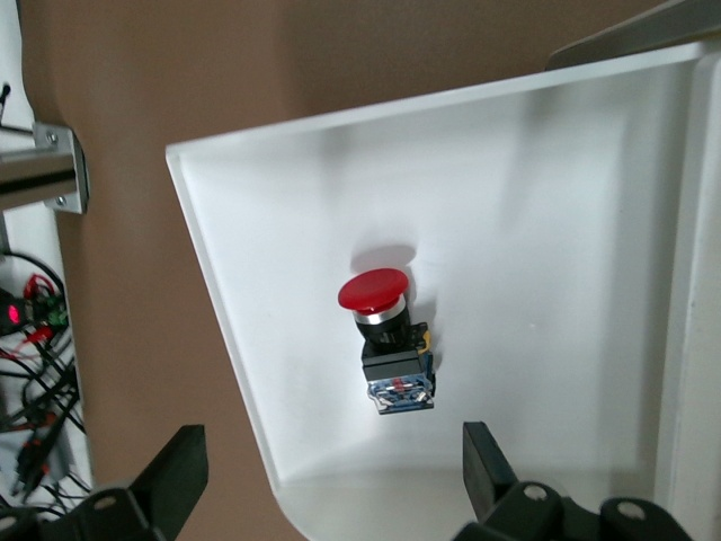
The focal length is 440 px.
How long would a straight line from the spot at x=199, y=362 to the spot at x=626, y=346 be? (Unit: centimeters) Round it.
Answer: 40 cm
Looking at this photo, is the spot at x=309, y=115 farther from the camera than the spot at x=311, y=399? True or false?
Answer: true
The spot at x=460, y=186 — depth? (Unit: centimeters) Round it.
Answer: 22 cm
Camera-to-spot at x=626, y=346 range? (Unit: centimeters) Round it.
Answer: 24 cm
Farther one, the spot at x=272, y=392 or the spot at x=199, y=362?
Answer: the spot at x=199, y=362
